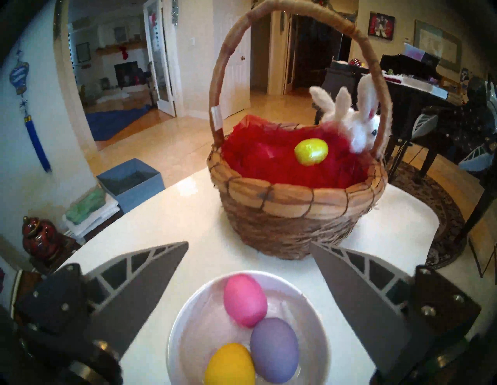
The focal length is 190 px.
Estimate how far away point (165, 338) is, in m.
0.180
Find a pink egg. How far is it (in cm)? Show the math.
Location: (244, 299)
Opposite edges: (227, 314), (260, 285)
Size in the image = sqrt((260 - 227)^2 + (314 - 285)^2) = 44 px
Real size ≈ 4.0 cm
Distance = focal length * real size / size in the image = 190 * 4.0 / 44 = 17.3 cm
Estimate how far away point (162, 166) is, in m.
1.917
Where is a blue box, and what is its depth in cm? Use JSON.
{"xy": [131, 180], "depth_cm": 140.9}
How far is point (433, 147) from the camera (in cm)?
82.3
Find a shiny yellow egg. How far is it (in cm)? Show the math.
Location: (312, 152)
Opposite edges: (295, 156), (328, 147)
Size in the image = sqrt((328 - 295)^2 + (156 - 147)^2) = 34 px
Real size ≈ 4.3 cm
Distance = focal length * real size / size in the image = 190 * 4.3 / 34 = 24.0 cm
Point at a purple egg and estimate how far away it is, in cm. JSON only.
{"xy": [274, 349], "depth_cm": 13.4}
